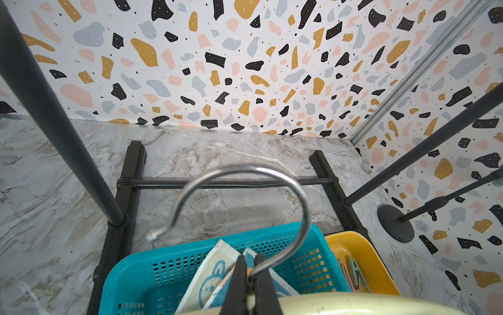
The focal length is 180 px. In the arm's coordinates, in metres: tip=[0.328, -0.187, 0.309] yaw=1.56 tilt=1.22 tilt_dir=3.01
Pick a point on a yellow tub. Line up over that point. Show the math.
Yellow tub: at (361, 243)
Spot straight below the gripper: (201, 307)
Offset right in the image ~ 0.356 m
Offset up in the image ~ 0.124 m
Image right, in the arm's axes = (cos(yaw), sin(yaw)) = (cos(1.56), sin(1.56)) = (0.011, 1.000)
Image up, in the arm's axes = (-sin(yaw), cos(yaw)) = (-1.000, 0.011)
Move = offset right * image right + offset up * image up = 0.356 * (0.011, 1.000) + 0.124 * (-1.000, 0.011) = (-0.120, 0.357) m
Target = tip + move = (0.328, -0.187) + (-0.120, 0.357) = (0.208, 0.170) m
Distance to move = sqrt((-0.120)**2 + 0.357**2) = 0.377 m
Lined up already (within 0.02 m)? 0.377 >= 0.02, so no
